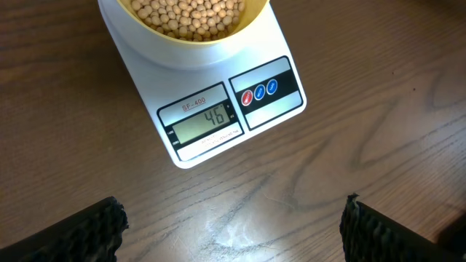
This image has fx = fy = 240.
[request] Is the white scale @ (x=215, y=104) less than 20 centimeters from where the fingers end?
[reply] yep
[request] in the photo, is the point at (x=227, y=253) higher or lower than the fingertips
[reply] lower
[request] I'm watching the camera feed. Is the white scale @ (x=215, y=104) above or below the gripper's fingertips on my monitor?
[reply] above
